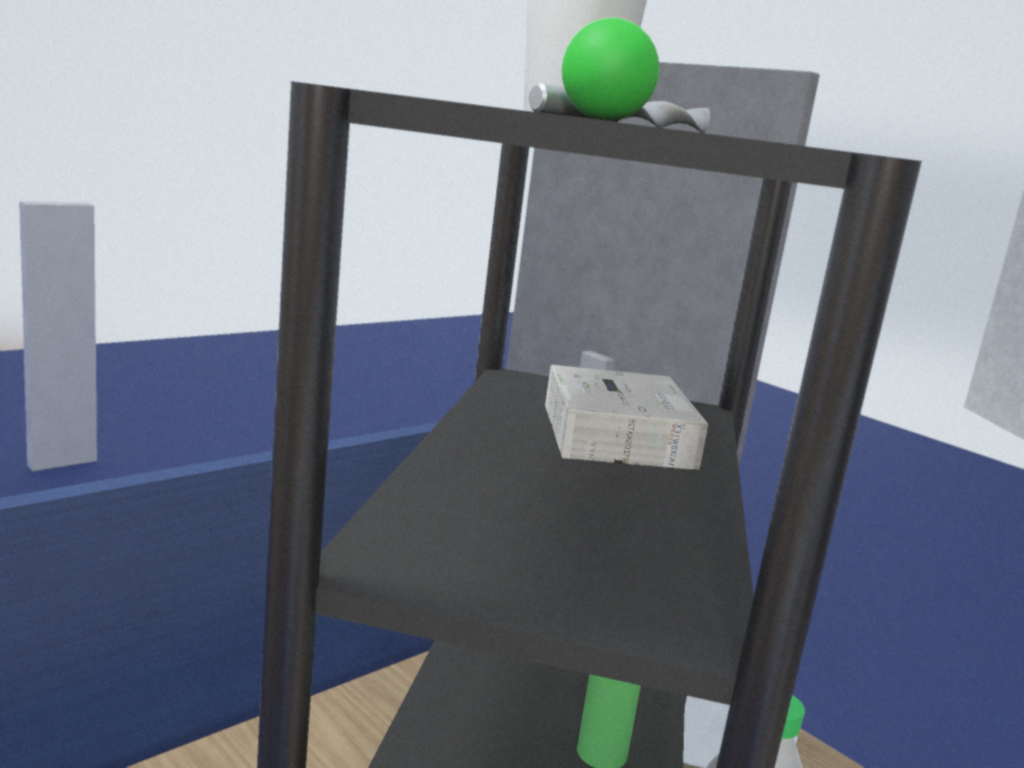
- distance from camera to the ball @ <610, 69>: 36cm
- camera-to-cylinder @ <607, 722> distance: 49cm
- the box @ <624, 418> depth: 46cm
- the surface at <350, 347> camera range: 519cm
